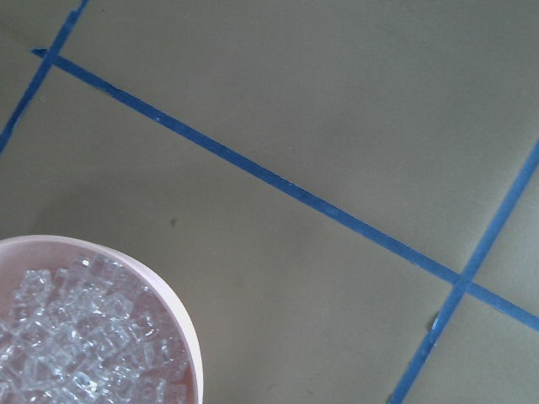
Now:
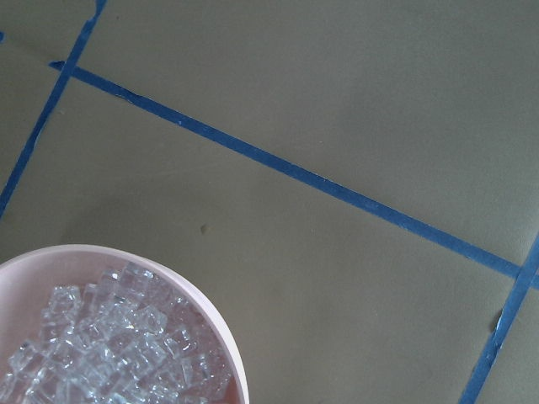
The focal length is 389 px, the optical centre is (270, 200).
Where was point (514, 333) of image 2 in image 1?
[448, 334]
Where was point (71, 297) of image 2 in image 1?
[42, 281]
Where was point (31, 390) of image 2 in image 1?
[0, 366]
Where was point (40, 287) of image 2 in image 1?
[12, 269]
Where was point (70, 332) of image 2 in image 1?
[39, 313]
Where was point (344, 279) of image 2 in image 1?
[302, 276]
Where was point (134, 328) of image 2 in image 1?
[101, 313]
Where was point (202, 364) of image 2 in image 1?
[163, 348]
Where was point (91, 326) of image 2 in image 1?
[60, 309]
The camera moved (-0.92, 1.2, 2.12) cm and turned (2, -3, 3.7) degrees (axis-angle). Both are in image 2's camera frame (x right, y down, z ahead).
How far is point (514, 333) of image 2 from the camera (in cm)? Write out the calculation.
Match in image 1: (448, 334)
Lens distortion: small
With the camera's turn undone = (448, 334) rotated by (-2, 3, -3.7) degrees = (485, 340)
Shift in x = 485 - 514 = -29 px
Pixels from centre = 485 - 270 = 215 px
Depth = (focal length * move right - pixels from centre * move ahead) / shift = (389 * (-0.92) - 215 * 2.12) / (-29) = (-357.88 - 455.8) / (-29) = -813.68 / (-29) = 28.1 cm
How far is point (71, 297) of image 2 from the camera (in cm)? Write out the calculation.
Match in image 1: (42, 281)
Lens distortion: small
With the camera's turn undone = (42, 281) rotated by (-2, 3, -3.7) degrees = (73, 306)
Shift in y = 306 - 297 = 9 px, too small to triangulate
Depth: about 27.9 cm
